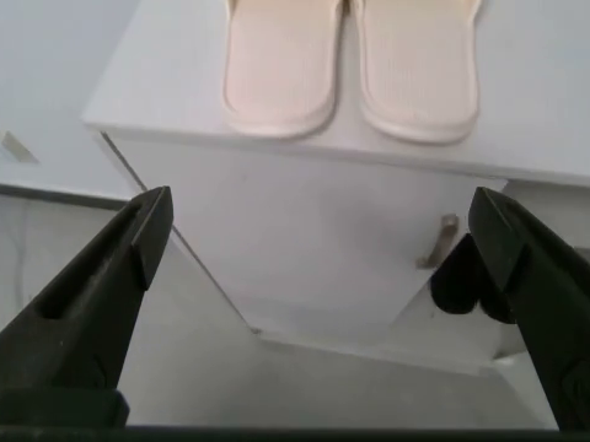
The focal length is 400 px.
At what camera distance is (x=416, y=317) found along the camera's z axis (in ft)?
2.909

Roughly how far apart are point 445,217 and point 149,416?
0.937m

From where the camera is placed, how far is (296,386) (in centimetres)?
98.8

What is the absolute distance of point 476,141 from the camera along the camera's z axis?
248 mm

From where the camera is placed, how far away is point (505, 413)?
0.942 m

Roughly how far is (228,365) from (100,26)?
0.782 metres

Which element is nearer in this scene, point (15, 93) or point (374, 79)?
point (374, 79)

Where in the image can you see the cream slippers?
[412, 68]

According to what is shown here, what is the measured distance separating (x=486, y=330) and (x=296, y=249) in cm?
62.8

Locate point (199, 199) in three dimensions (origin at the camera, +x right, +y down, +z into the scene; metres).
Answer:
(-0.084, -0.019, 0.357)

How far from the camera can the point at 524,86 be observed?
0.259 m

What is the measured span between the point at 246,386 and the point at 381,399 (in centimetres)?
33.0

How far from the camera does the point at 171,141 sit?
0.285m

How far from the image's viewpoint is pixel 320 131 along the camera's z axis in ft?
0.864

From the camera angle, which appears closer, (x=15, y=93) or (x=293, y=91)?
(x=293, y=91)

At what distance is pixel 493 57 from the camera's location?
0.889 ft

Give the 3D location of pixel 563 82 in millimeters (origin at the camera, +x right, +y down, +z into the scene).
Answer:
(176, -91, 260)

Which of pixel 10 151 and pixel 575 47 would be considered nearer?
pixel 575 47
